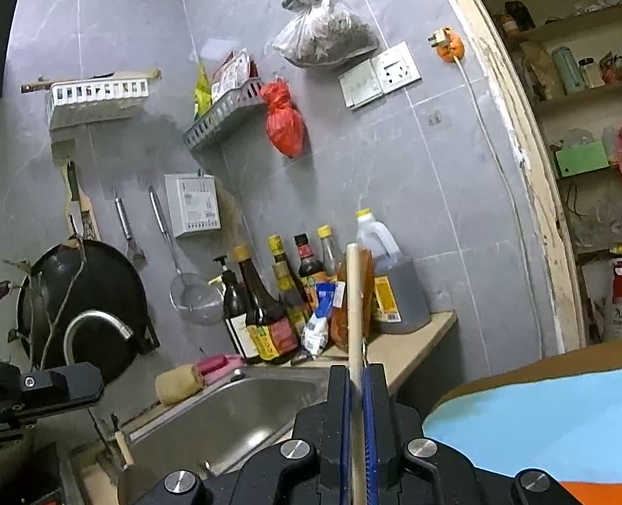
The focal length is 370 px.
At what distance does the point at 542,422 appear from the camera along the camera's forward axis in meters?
0.263

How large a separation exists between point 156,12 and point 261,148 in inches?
25.74

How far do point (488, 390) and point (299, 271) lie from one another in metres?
0.572

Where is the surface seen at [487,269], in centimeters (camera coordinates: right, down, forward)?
(33.3, 2.9, 64.3)

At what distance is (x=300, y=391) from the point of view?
25.95 inches

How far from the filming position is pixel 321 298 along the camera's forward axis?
828 millimetres

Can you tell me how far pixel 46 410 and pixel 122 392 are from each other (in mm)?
687

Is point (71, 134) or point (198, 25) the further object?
point (198, 25)

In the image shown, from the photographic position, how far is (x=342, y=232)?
2.750 feet

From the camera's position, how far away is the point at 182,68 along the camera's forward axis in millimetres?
1000

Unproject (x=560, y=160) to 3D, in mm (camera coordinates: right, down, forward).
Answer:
(1123, -452, 1377)

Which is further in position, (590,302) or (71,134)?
(590,302)

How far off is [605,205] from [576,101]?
54.4cm

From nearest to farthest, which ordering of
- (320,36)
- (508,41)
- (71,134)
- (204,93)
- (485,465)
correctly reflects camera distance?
(485,465)
(320,36)
(71,134)
(204,93)
(508,41)

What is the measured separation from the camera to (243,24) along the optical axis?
0.879 m

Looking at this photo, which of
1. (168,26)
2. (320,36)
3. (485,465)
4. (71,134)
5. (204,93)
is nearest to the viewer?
(485,465)

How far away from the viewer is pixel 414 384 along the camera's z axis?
0.804m

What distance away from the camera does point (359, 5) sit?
65.7cm

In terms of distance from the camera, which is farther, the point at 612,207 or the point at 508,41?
the point at 508,41

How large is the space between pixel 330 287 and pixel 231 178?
0.467 m

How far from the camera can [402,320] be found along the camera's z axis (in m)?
0.674

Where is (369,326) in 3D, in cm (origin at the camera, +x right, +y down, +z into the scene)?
(12.1, 15.3, 74.5)

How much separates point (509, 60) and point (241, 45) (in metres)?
0.694
